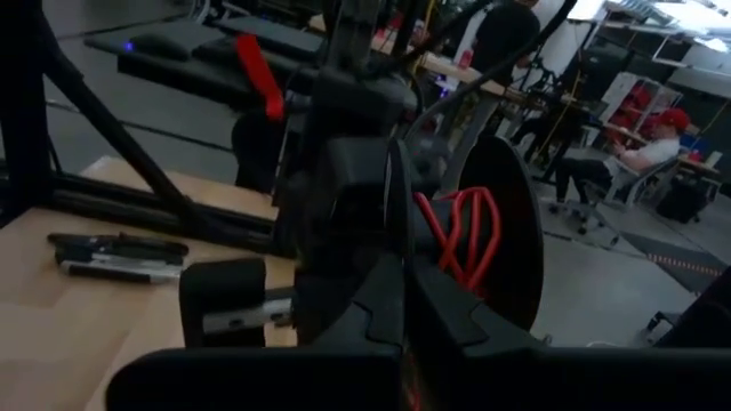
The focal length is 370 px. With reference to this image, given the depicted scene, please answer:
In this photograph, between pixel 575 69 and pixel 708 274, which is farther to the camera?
pixel 575 69

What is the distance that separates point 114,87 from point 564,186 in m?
3.971

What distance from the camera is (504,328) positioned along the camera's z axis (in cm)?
6.4

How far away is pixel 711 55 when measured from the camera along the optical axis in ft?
13.473

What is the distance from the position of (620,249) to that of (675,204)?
158.9cm

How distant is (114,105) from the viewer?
8.306 ft

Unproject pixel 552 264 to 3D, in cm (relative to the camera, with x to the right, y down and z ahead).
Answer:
(132.3, 40.9, 265.9)

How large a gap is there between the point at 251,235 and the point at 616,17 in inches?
207.17

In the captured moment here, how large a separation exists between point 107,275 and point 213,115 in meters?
2.709

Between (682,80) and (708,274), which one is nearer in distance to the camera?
(708,274)

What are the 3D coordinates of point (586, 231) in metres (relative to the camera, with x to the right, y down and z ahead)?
(1.982, 0.215, 3.351)

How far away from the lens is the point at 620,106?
4179mm

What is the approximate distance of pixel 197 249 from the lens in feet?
1.797

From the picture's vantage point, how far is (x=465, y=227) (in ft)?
0.427

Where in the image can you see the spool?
(501,233)

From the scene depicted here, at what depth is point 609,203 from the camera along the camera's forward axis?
137.85 inches

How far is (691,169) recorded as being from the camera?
13.681 feet

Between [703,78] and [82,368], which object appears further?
[703,78]
